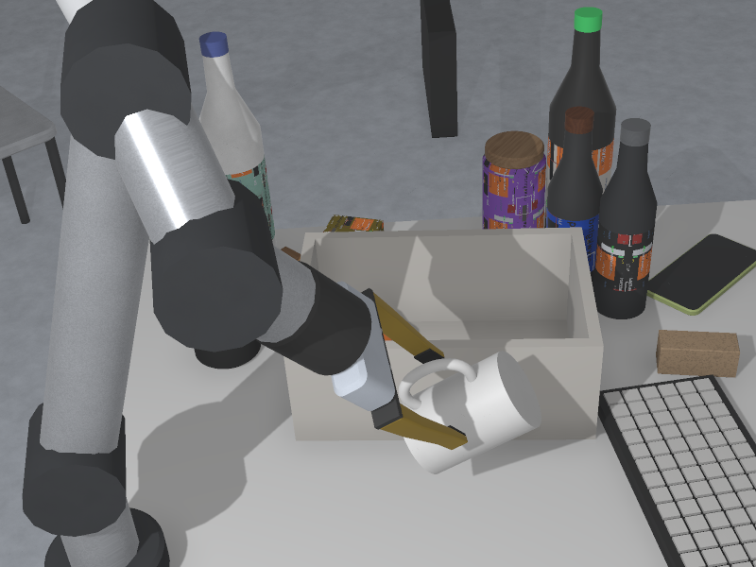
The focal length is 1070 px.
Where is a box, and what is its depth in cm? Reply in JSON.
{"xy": [697, 353], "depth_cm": 110.6}
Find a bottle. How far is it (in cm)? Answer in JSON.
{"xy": [626, 228], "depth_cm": 113.5}
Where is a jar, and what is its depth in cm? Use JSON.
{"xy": [513, 181], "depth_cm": 125.2}
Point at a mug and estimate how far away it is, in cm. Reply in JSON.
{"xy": [472, 406], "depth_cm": 90.6}
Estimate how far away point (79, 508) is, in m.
0.84
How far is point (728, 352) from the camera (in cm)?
109.9
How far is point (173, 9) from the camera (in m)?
4.57
